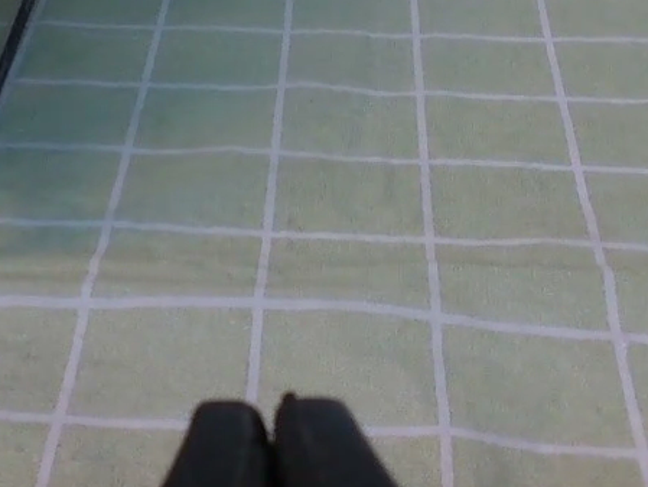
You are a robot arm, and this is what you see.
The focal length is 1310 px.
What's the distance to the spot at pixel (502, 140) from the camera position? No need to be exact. The spot at pixel (502, 140) sits about 45 centimeters away.
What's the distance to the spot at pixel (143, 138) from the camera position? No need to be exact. The spot at pixel (143, 138) sits about 44 centimeters away.
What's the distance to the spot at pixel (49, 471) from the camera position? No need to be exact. The spot at pixel (49, 471) sits about 33 centimeters away.
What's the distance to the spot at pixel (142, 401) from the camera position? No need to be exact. The spot at pixel (142, 401) sits about 35 centimeters away.
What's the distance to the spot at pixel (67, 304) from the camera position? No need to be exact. The spot at pixel (67, 304) sits about 37 centimeters away.
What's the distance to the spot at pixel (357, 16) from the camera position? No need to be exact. The spot at pixel (357, 16) sits about 51 centimeters away.
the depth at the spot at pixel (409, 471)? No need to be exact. Roughly 33 centimeters.
